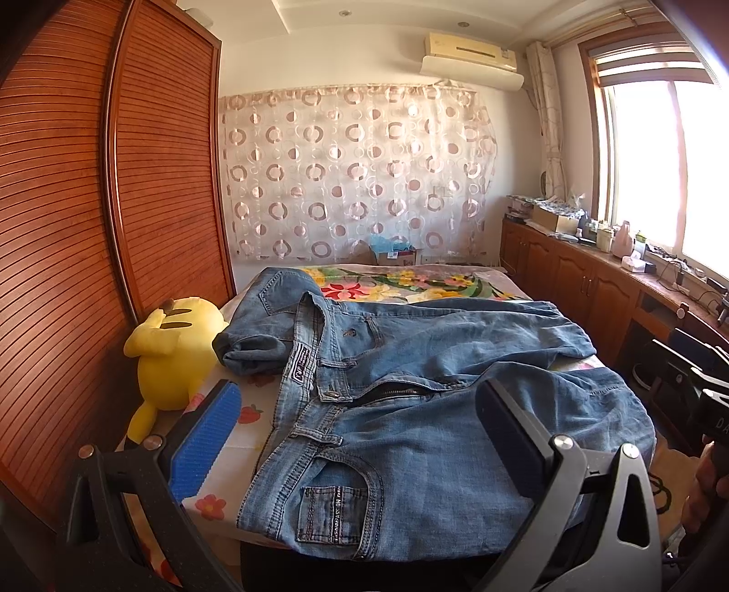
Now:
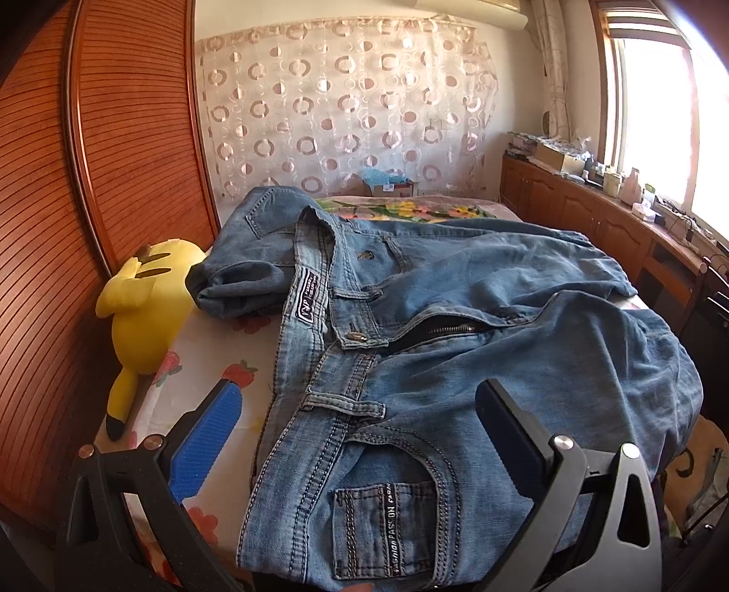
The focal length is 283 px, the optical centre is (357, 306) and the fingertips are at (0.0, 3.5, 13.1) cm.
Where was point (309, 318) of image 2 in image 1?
[300, 380]
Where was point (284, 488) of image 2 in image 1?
[273, 479]
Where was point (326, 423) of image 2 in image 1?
[303, 445]
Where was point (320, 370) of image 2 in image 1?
[304, 414]
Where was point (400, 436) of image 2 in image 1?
[351, 458]
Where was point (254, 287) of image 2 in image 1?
[264, 355]
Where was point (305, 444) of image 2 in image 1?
[289, 456]
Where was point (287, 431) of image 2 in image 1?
[278, 448]
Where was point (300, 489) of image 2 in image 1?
[282, 482]
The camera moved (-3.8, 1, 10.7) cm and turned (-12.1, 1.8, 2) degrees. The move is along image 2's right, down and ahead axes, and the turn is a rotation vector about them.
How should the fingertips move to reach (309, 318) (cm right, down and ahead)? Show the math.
Same point in image 1: (300, 380)
Lens distortion: too large to triangulate
Depth ≈ 24.3 cm
Right of the camera = (x - centre x) · depth / focal length = (309 - 357) · 24.3 / 283 = -4.1 cm
Down from the camera = (y - centre y) · depth / focal length = (318 - 306) · 24.3 / 283 = 1.0 cm
From the fingertips = (right, down, depth) - fingertips = (-4.1, 1.0, 24.3) - (0.0, 3.5, 13.1) = (-4.1, -2.5, 11.2) cm
Between the fingers? no
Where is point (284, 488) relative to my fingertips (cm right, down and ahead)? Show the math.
Same point in image 1: (273, 479)
Lens distortion: too large to triangulate
Depth ≈ 13.5 cm
Right of the camera ≈ -4.2 cm
Down from the camera ≈ 10.5 cm
From the fingertips = (right, down, depth) - fingertips = (-4.2, 10.5, 13.5) - (0.0, 3.5, 13.1) = (-4.2, 7.0, 0.4) cm
Between the fingers? no
